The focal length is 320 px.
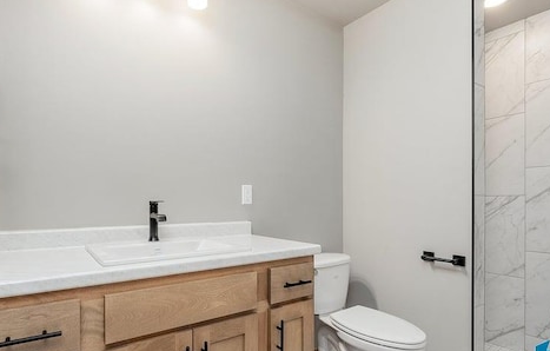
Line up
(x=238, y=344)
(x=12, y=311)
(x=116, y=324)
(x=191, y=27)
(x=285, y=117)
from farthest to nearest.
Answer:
(x=285, y=117) > (x=191, y=27) > (x=238, y=344) > (x=116, y=324) > (x=12, y=311)

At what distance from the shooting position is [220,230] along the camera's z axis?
174cm

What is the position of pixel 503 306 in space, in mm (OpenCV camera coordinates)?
(1669, 985, 2563)

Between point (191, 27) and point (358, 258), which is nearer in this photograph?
point (191, 27)

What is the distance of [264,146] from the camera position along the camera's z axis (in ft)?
6.64

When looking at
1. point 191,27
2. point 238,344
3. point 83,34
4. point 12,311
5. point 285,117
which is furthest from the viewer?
point 285,117

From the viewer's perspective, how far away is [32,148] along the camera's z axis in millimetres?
1233

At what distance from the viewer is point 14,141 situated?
3.93ft

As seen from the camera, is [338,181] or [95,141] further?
[338,181]

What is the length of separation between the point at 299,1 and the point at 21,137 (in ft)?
6.00

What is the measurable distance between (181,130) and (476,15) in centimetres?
167

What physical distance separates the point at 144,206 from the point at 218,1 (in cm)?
121

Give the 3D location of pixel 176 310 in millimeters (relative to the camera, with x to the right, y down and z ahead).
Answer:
(-331, 448, 1012)

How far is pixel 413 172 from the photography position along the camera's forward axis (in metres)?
2.11

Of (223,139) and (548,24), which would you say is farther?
(548,24)

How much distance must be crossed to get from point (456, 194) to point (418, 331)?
2.51 ft

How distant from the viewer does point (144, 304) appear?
0.94m

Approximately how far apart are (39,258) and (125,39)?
105cm

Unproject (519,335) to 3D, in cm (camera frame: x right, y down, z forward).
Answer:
(174, 116, 249)

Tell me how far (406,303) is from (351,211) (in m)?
0.69

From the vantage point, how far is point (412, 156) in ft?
6.98

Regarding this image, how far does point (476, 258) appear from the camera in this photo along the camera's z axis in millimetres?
1832

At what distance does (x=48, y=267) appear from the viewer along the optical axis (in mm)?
900
